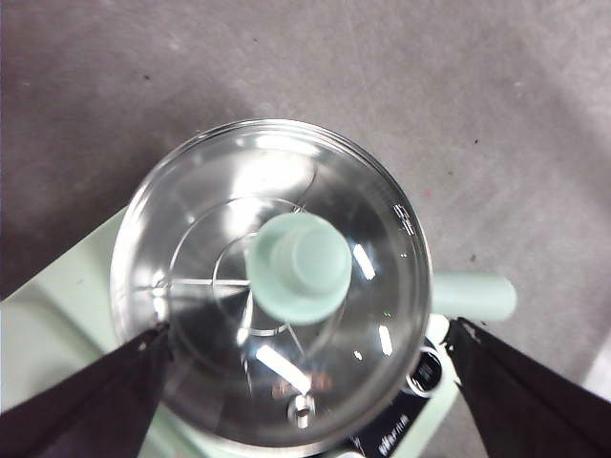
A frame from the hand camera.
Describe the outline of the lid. The lid is round.
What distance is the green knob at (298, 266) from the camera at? The green knob at (298, 266) appears at a camera distance of 0.168 m.
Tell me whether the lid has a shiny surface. Yes, the lid is shiny and reflects the lights.
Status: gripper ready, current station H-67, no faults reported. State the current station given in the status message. H-67
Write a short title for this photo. Lidded Pot Seen From Above
